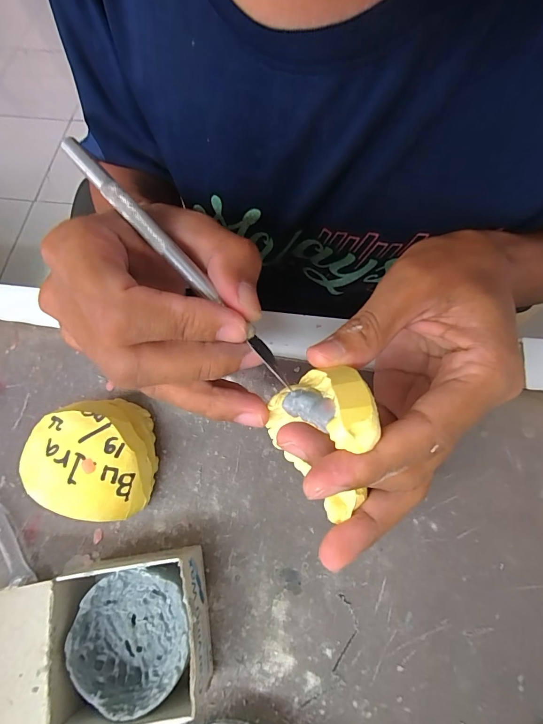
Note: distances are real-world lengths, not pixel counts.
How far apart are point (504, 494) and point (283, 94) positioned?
0.23m

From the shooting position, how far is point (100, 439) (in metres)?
0.17

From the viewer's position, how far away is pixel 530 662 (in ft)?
0.52

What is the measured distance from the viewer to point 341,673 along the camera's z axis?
16.1cm

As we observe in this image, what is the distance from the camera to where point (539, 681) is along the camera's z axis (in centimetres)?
15.6

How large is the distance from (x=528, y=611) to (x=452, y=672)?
44 mm

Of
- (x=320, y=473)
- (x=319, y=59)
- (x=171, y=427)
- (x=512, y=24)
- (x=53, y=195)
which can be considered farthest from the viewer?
(x=53, y=195)

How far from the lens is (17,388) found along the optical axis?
0.707ft

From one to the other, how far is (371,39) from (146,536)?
0.25 m

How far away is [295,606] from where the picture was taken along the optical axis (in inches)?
6.74

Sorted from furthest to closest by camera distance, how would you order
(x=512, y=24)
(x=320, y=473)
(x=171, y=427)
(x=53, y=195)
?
(x=53, y=195), (x=171, y=427), (x=512, y=24), (x=320, y=473)

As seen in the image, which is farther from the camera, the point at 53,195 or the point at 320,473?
the point at 53,195

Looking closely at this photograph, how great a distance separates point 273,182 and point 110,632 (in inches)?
9.68

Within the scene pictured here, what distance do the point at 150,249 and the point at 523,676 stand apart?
0.24 m

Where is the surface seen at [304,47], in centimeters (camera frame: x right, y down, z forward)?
(1.5, -13.8, 16.0)

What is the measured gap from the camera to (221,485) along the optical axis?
0.19 metres

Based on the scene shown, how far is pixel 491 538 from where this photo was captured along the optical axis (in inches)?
6.90

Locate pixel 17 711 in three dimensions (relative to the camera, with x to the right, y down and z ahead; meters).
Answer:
(-0.092, 0.127, 0.132)

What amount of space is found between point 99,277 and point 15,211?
4.894ft

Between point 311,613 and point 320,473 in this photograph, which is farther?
point 311,613

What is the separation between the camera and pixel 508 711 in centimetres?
15.4

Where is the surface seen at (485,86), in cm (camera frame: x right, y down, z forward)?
(8.9, -11.5, 15.1)

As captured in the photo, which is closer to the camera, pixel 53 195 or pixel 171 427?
pixel 171 427
